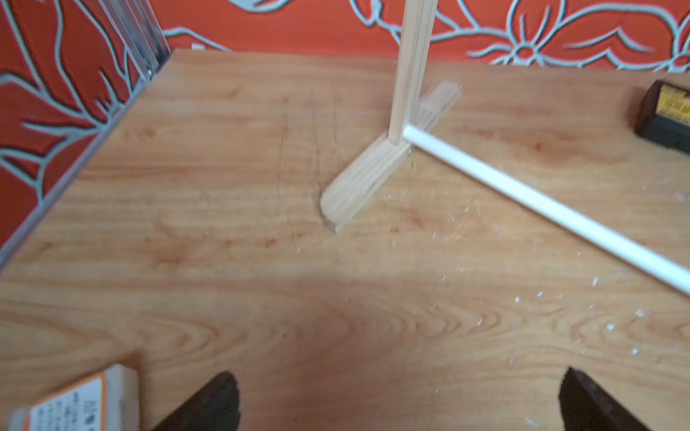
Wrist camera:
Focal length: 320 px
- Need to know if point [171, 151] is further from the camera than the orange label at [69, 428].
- Yes.
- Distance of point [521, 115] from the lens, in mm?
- About 330 millimetres.
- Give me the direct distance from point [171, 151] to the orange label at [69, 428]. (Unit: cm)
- About 21.0 centimetres.
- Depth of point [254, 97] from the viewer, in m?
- About 0.372 metres.
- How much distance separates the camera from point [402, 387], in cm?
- About 19.4 centimetres.
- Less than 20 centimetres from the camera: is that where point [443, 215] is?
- No.
